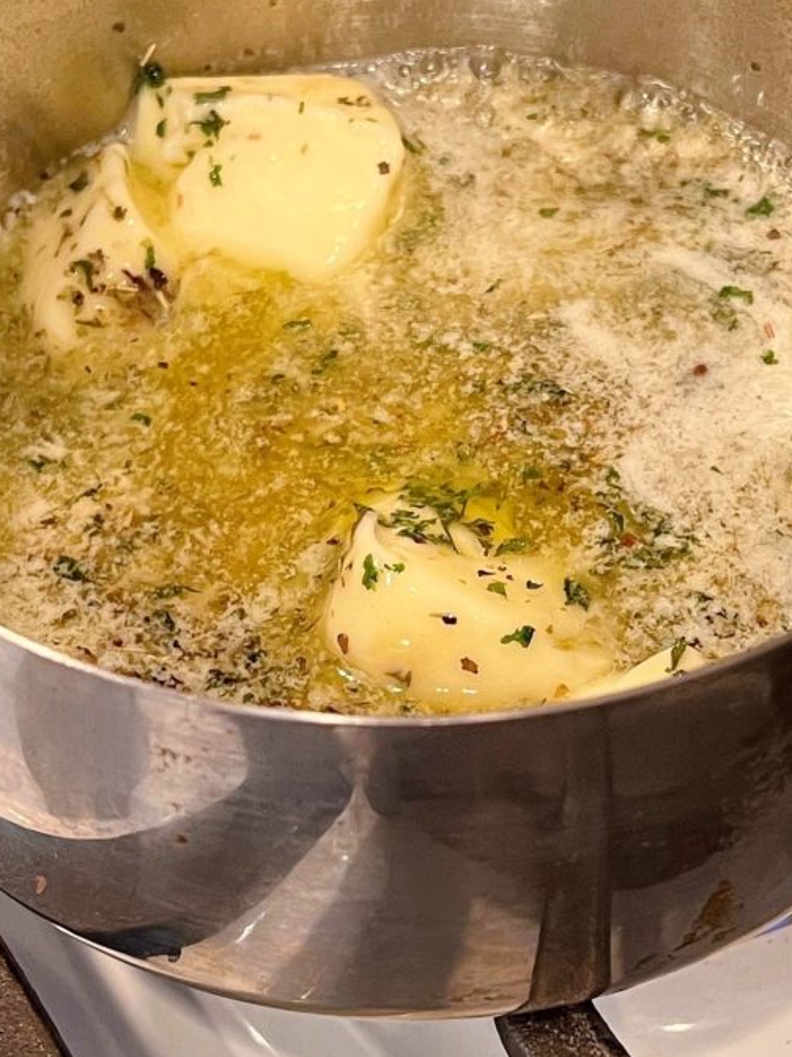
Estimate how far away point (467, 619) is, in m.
0.295
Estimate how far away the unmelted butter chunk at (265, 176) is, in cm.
36.0
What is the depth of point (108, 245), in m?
0.357
